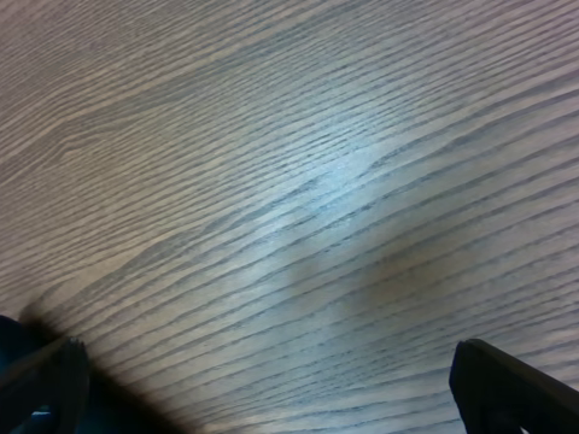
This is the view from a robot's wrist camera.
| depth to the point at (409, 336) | 22.0 centimetres |
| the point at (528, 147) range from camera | 20.8 centimetres |
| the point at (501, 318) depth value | 21.1 centimetres |
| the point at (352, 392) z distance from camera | 22.7 centimetres |
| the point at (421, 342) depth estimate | 21.9 centimetres |
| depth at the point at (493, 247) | 21.2 centimetres |
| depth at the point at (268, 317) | 23.5 centimetres |
